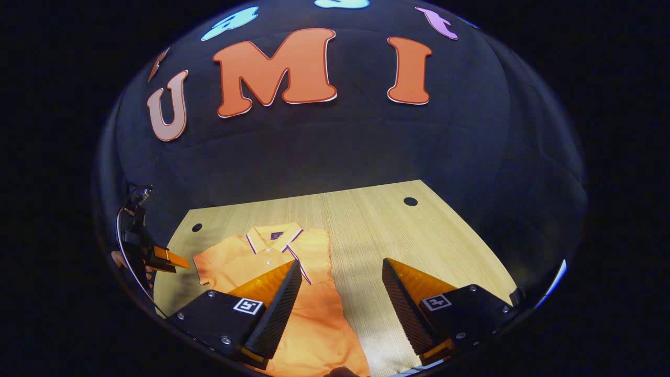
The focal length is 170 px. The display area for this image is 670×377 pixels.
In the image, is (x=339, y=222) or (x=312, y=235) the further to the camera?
(x=339, y=222)

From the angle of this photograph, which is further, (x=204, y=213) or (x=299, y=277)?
(x=204, y=213)

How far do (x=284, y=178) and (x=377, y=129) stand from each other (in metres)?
0.365

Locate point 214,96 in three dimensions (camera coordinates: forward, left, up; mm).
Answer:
(313, 362, 325)

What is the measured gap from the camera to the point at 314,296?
0.950ft

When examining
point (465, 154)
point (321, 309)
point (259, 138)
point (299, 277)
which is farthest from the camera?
point (465, 154)

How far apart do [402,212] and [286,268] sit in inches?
18.53

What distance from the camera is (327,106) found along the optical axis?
413 millimetres

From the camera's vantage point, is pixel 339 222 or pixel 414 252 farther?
pixel 339 222

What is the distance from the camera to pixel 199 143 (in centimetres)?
40.7

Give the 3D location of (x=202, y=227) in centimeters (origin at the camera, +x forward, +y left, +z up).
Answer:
(48.1, 51.6, -15.2)

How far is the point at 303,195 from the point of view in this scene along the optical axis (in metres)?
0.635

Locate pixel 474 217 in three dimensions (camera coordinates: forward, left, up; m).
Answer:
(0.675, -0.751, -0.150)

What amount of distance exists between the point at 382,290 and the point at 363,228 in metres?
0.218

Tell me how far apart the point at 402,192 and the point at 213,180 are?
74.3cm

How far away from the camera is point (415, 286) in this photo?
0.089 meters

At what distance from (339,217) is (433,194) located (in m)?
0.396

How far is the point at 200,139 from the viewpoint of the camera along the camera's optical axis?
1.301 ft

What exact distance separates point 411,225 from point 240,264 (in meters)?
0.500

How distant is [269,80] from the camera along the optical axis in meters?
0.324

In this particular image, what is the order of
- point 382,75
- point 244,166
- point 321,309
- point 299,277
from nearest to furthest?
point 299,277, point 321,309, point 382,75, point 244,166

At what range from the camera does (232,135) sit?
0.420 m

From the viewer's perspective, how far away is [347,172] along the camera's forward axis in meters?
0.586
